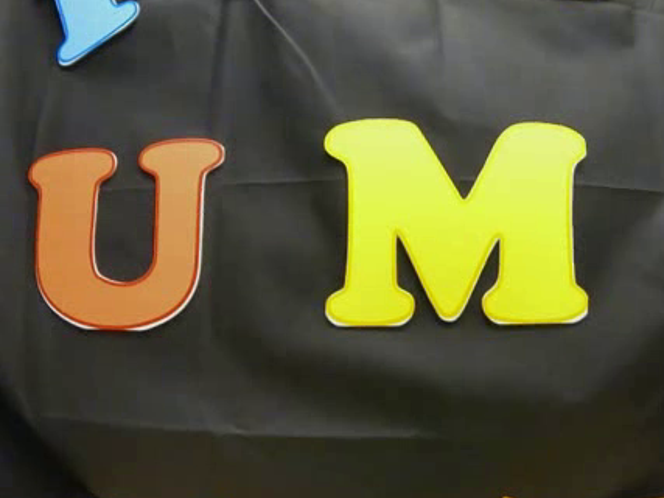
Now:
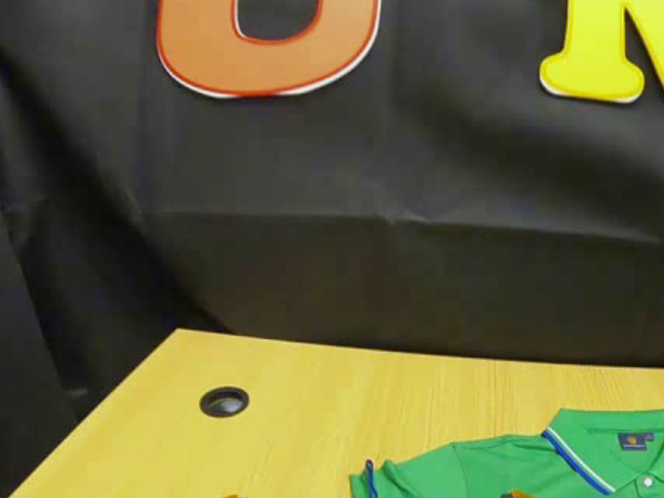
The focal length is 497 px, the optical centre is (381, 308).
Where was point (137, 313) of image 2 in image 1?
[36, 488]
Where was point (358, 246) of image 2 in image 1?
[195, 449]
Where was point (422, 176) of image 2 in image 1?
[238, 395]
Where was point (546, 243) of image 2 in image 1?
[341, 443]
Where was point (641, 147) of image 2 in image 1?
[415, 362]
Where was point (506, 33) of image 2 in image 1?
[301, 268]
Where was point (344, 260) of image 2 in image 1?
[187, 459]
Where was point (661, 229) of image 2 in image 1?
[440, 423]
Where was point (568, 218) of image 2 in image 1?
[357, 422]
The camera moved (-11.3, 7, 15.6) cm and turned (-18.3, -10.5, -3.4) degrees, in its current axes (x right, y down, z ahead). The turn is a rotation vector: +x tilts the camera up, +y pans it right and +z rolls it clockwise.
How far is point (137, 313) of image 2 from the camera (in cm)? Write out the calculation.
Match in image 1: (36, 488)
Lens distortion: too large to triangulate
Estimated depth ≈ 63.9 cm
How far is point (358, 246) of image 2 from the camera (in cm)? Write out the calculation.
Match in image 1: (195, 449)
Lens distortion: too large to triangulate
Estimated depth ≈ 54.1 cm
